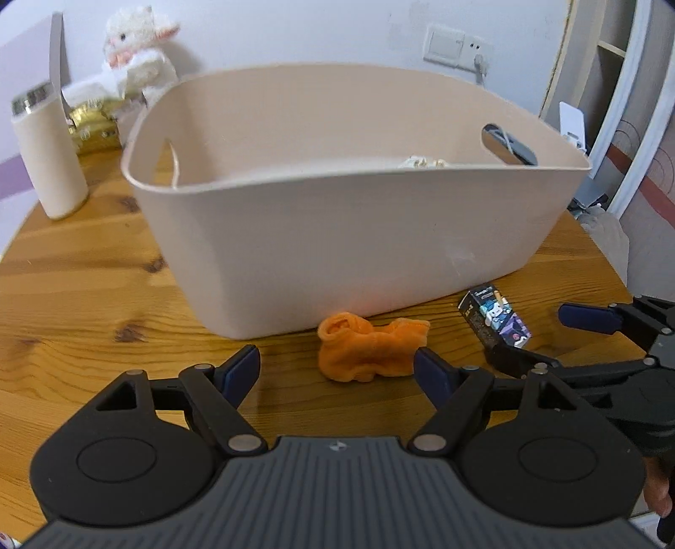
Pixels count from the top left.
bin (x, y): (338, 237)
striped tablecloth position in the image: Not in frame
